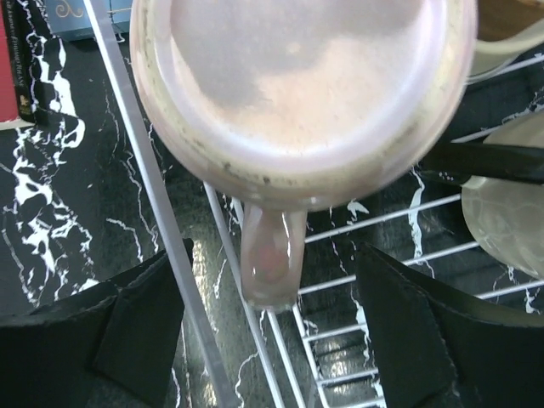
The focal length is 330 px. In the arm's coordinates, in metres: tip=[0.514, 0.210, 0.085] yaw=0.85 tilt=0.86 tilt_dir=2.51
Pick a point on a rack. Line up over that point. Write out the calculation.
Rack: at (99, 16)
Spot straight below the gripper: (271, 250)
Offset right in the picture ≈ -0.047 m
Offset up in the picture ≈ 0.079 m
Picture right, in the arm's axes = (cos(yaw), sin(yaw)) = (cos(0.85), sin(0.85)) = (0.660, 0.751)
Picture up, in the arm's axes = (-sin(yaw), cos(yaw)) = (-0.751, 0.660)
Move = offset right × picture right + offset up × picture up = -0.047 × (0.660, 0.751) + 0.079 × (-0.751, 0.660) = (-0.090, 0.017) m
New position = tip + move = (0.514, 0.210) + (-0.090, 0.017) = (0.424, 0.227) m
Distance to move = √((-0.090)² + 0.017²) = 0.092 m
Lined up before the move (within 0.02 m)? 0.092 ≥ 0.02, so no
